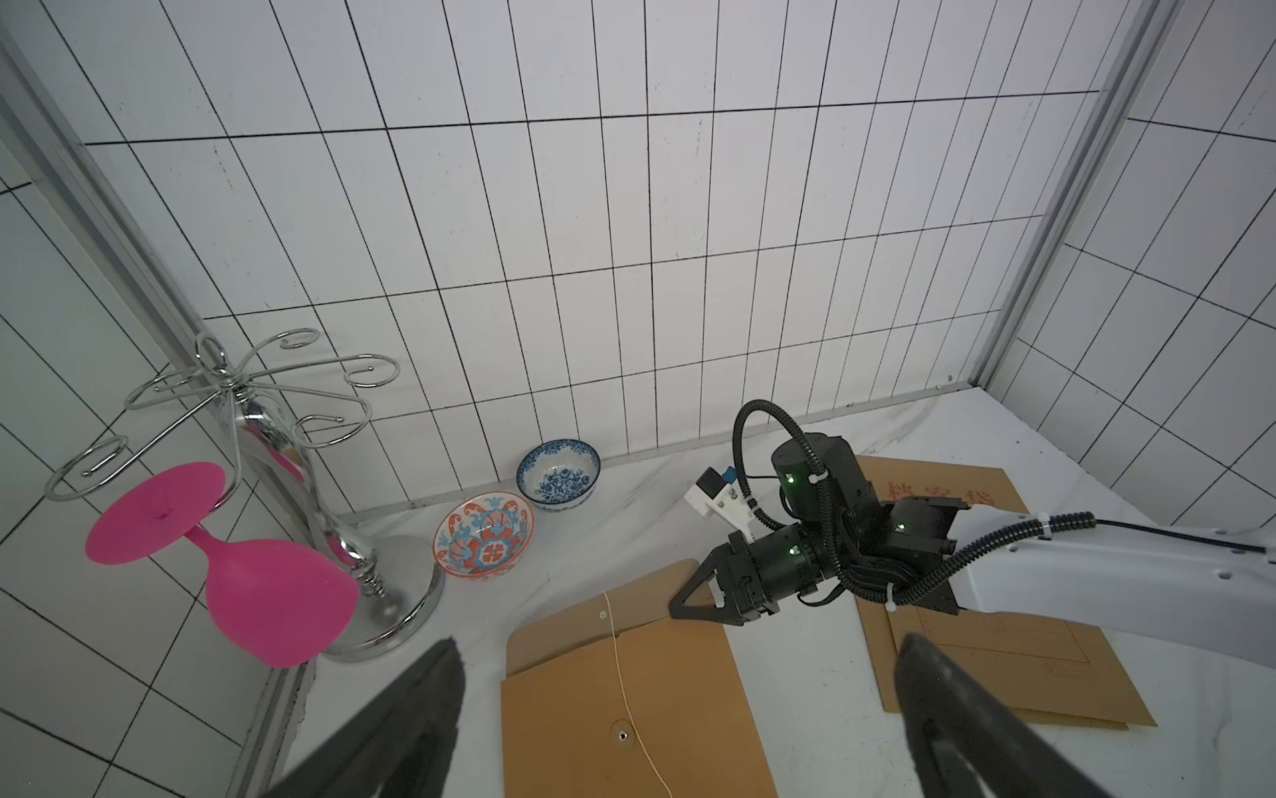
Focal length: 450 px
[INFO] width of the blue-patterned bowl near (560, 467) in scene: 121 mm
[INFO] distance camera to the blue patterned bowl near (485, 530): 678 mm
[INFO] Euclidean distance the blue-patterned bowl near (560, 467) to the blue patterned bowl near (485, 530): 142 mm
